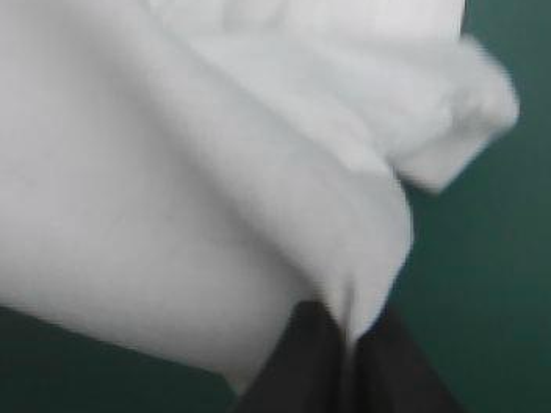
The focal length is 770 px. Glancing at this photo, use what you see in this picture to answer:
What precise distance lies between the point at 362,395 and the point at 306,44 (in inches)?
4.42

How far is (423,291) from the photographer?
223mm

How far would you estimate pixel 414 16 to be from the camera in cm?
20.1

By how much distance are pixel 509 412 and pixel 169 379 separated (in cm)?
10.0

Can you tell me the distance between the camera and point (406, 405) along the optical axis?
88 millimetres

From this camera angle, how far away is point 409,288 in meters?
0.22

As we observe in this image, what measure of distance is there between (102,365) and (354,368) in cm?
14.5

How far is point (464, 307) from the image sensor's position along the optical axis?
0.22m

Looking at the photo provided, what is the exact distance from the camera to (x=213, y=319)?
138mm

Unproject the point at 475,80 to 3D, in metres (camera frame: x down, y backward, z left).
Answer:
(-0.033, -0.197, -0.052)

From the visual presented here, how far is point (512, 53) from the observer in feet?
0.68

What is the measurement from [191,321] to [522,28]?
127mm

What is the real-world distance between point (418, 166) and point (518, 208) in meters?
0.04

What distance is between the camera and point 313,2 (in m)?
0.20

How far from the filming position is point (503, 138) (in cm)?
21.3

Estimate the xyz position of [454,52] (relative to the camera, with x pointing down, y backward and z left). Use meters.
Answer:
(-0.041, -0.202, -0.048)

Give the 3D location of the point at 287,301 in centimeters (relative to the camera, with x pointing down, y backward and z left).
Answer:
(1.6, -13.3, -0.2)
